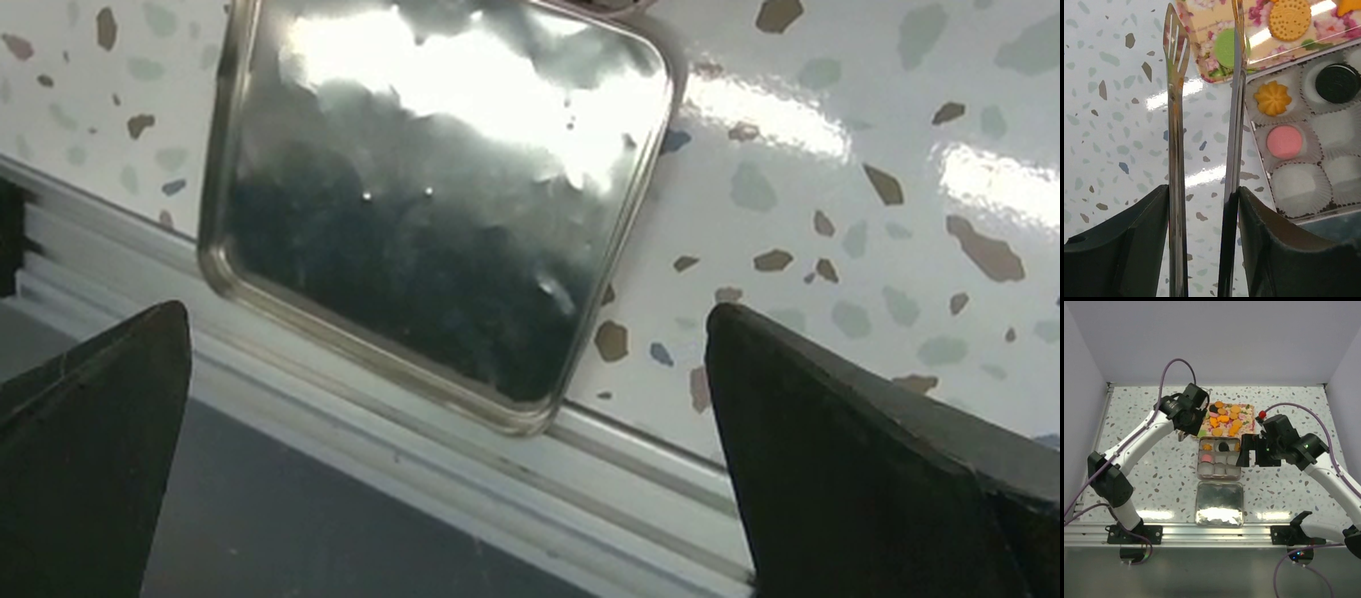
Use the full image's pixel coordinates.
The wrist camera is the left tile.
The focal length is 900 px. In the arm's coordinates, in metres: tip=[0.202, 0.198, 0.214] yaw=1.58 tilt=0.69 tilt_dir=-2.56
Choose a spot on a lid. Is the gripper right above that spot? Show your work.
Lid: at (437, 190)
Spot straight below the gripper: (681, 107)
Gap right in the picture ≈ -0.097 m
Gap up in the picture ≈ -0.043 m
Picture right, in the arm's axes = (cos(yaw), sin(yaw)) = (cos(1.58), sin(1.58)) = (-0.009, 1.000)
Picture up, in the arm's axes = (-sin(yaw), cos(yaw)) = (-1.000, -0.009)
Move = gap right · picture right + gap up · picture up = -0.097 · (-0.009, 1.000) + (-0.043) · (-1.000, -0.009) = (0.044, -0.097) m
Goal = tip + move = (0.202, 0.198) + (0.044, -0.097) = (0.246, 0.101) m
Length of the move = √(0.044² + (-0.097)²) = 0.107 m
Lined up (within 0.02 m)? 0.107 ≥ 0.02, so no
